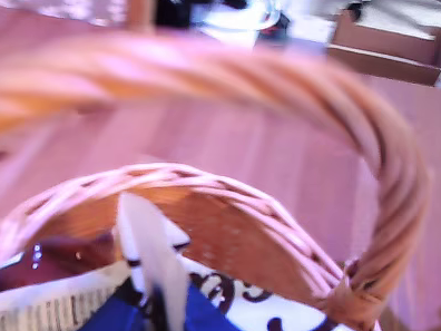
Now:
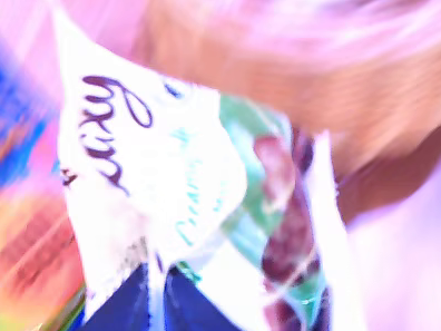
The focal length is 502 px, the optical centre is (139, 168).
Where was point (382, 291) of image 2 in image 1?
out of view
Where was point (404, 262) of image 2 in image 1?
out of view
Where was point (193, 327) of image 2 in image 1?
on the gripper
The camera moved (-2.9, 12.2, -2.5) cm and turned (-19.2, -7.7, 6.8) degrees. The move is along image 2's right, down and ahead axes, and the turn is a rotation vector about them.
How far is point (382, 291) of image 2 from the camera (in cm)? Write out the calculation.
Match in image 1: out of view, so can't triangulate
Depth ≈ 27.3 cm
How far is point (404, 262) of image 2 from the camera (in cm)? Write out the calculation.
Match in image 1: out of view, so can't triangulate
Depth ≈ 27.7 cm
